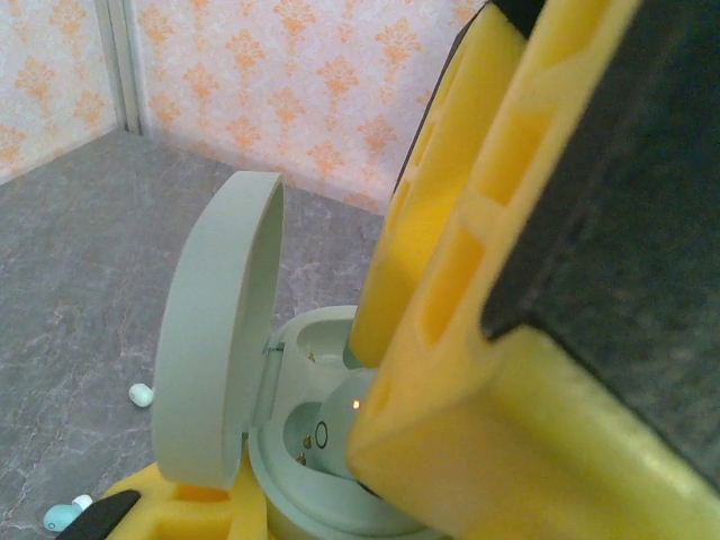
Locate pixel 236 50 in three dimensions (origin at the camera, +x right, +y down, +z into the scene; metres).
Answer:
(-0.168, -0.316, 0.628)

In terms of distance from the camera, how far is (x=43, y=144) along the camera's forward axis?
610mm

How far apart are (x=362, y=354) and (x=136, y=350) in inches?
15.42

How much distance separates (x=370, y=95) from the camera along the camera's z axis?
610 mm

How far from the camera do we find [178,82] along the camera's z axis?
68.5 centimetres

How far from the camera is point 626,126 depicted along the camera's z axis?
0.023 metres

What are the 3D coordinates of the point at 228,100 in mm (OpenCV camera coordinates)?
(-193, -262, 678)

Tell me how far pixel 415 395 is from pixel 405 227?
0.136 feet

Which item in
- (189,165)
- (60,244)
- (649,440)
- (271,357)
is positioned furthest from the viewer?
(189,165)

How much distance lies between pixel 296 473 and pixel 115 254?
19.94 inches

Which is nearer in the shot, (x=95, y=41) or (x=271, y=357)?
(x=271, y=357)

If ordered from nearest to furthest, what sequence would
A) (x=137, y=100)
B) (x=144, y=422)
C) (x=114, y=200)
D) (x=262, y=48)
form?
1. (x=144, y=422)
2. (x=114, y=200)
3. (x=262, y=48)
4. (x=137, y=100)

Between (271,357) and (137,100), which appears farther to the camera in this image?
(137,100)

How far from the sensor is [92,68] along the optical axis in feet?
2.123

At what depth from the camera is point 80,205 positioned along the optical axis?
0.550 metres

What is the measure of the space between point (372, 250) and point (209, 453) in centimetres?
53.5

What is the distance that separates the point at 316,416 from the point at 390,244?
1.30 inches

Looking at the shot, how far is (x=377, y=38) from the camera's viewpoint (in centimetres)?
56.6

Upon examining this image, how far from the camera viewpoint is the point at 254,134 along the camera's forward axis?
700mm

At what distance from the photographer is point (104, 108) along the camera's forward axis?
0.690 m

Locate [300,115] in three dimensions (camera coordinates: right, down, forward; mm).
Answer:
(-80, -232, 658)

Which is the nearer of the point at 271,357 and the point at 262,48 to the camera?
the point at 271,357

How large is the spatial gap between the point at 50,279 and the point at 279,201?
473 millimetres
